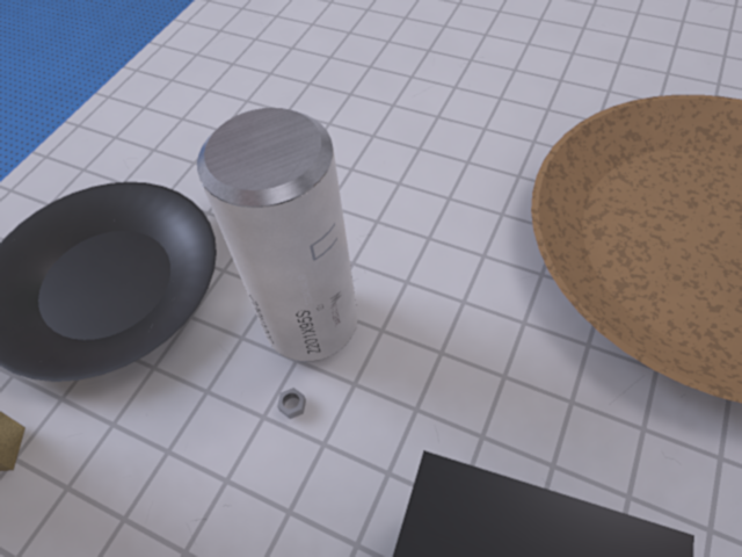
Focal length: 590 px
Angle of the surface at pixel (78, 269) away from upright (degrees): 90
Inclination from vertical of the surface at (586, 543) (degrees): 90
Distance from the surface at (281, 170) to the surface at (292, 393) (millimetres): 134
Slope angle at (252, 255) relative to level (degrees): 90
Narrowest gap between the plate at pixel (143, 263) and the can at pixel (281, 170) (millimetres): 33
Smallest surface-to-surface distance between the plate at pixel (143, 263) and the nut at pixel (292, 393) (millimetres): 66
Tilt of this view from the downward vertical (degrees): 35
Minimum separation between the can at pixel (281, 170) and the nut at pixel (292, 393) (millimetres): 16
